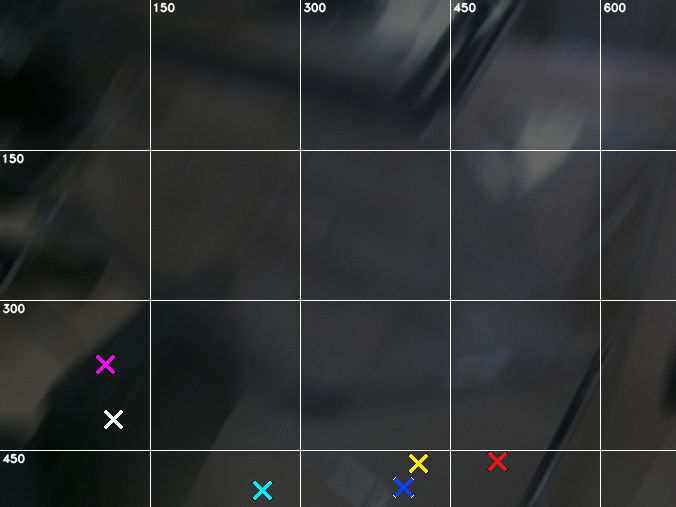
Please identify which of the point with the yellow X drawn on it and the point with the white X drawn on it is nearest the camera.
the point with the white X drawn on it
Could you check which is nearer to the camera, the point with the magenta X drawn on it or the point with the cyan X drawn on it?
the point with the magenta X drawn on it
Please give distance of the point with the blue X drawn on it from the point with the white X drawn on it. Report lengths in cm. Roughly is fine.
20 cm
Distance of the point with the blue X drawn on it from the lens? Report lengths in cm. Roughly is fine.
24 cm
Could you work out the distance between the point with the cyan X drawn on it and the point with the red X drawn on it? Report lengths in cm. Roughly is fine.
11 cm
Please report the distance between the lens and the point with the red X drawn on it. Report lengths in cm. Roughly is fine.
24 cm
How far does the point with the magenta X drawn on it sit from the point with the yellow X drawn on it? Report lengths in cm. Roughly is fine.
20 cm
